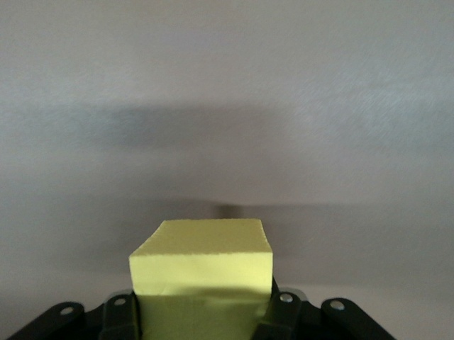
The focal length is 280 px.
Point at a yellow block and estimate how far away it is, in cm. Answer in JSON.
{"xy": [202, 272], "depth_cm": 10.8}
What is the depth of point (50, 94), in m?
0.21
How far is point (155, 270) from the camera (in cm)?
10.8
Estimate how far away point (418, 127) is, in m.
0.18
